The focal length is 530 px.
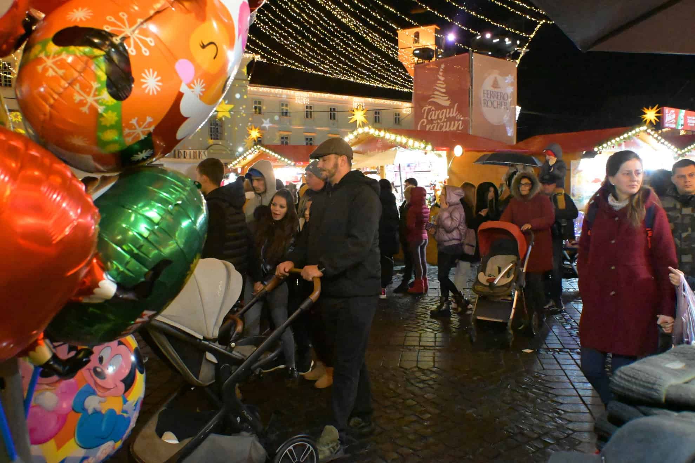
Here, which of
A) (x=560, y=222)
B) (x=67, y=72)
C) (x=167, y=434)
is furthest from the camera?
(x=560, y=222)

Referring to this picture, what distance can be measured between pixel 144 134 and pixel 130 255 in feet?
1.16

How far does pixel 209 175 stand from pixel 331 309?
1768 mm

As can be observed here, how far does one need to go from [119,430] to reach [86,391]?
256 millimetres

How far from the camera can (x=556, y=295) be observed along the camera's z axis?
25.8 feet

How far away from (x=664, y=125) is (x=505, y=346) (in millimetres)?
19880

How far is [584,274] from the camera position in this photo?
3594 millimetres

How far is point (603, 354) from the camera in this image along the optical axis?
11.2 feet

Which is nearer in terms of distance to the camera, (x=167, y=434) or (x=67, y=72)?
(x=67, y=72)

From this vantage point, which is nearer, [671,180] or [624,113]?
[671,180]

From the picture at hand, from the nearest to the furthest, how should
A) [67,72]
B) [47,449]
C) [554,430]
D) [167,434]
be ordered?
[67,72] → [47,449] → [167,434] → [554,430]

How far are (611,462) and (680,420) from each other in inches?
8.0

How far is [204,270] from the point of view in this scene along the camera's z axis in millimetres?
3059

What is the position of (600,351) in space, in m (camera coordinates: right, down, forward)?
(1.62, 0.77, 3.41)

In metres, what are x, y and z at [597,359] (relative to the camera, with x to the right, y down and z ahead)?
(1.61, 0.82, 3.42)

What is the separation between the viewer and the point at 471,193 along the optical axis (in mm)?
8648

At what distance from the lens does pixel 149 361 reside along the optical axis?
19.2 ft

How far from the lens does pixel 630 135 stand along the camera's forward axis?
12188 millimetres

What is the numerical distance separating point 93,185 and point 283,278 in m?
2.28

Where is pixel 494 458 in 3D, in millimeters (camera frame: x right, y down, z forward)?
(980, 1512, 3551)

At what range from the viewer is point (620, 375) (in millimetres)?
1664

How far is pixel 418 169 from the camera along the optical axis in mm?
15930

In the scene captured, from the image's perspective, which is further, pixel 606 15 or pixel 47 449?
pixel 606 15
